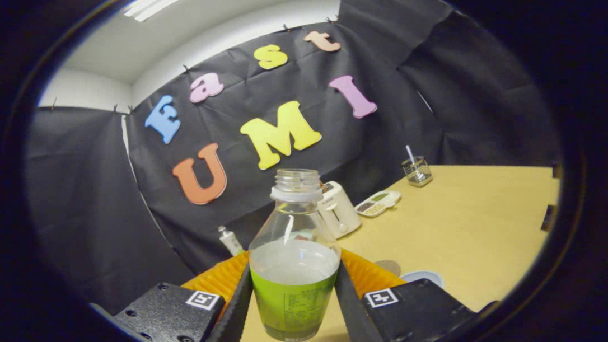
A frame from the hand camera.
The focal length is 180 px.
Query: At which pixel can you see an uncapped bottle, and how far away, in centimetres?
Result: 294,268, 9 centimetres
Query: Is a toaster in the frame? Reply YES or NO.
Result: YES
